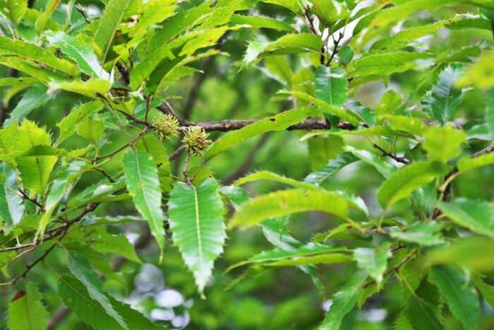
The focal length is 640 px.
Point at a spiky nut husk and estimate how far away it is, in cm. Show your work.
Position in the image: (195, 140)
Edges: (191, 126), (201, 155)
Size in pixels = sqrt((201 - 191)**2 + (155 - 126)**2) = 31 px
Physical size ~ 3.0 cm
Distance = focal length * physical size / size in pixels = 640 * 3.0 / 31 = 61.9 cm
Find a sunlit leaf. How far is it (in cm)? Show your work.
Position in the image: (289, 205)
Edges: (234, 215), (343, 199)
Size in pixels = sqrt((343 - 234)**2 + (215 - 199)**2) = 110 px
Physical size ~ 7.8 cm
Distance = focal length * physical size / size in pixels = 640 * 7.8 / 110 = 45.4 cm
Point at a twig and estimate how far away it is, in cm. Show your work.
Position in the image: (38, 259)
Edges: (10, 284), (68, 227)
Size in pixels = sqrt((68 - 10)**2 + (284 - 227)**2) = 81 px
Physical size ~ 7.9 cm
Distance = focal length * physical size / size in pixels = 640 * 7.9 / 81 = 62.4 cm
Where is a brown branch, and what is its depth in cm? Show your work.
Position in the image: (123, 146)
Edges: (93, 162), (148, 128)
Size in pixels = sqrt((148 - 93)**2 + (162 - 128)**2) = 65 px
Physical size ~ 5.7 cm
Distance = focal length * physical size / size in pixels = 640 * 5.7 / 65 = 56.1 cm
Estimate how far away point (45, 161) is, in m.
0.585
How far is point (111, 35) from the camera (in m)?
0.551
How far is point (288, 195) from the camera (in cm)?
45.5
